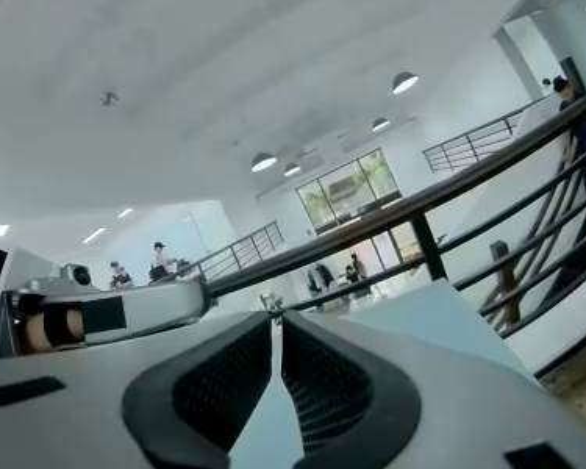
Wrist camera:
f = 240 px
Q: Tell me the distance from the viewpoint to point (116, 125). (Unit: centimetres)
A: 288
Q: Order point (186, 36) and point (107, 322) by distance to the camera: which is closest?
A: point (107, 322)
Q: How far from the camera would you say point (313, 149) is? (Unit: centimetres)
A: 656
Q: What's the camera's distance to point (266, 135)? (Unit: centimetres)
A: 559
